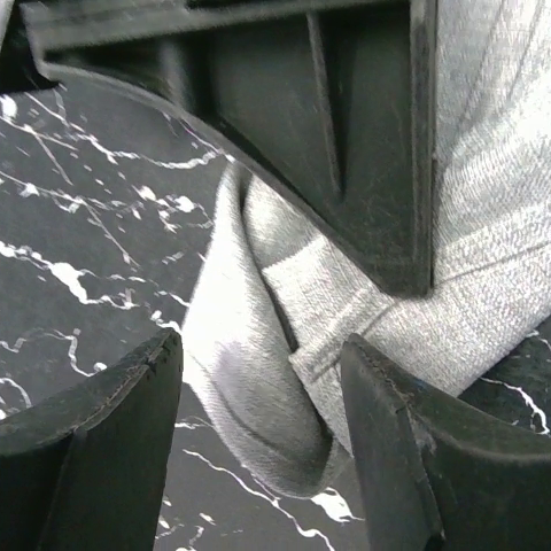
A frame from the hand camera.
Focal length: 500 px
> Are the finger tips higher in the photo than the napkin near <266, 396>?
yes
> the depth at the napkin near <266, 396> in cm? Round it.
16 centimetres
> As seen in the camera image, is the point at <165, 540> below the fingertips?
yes
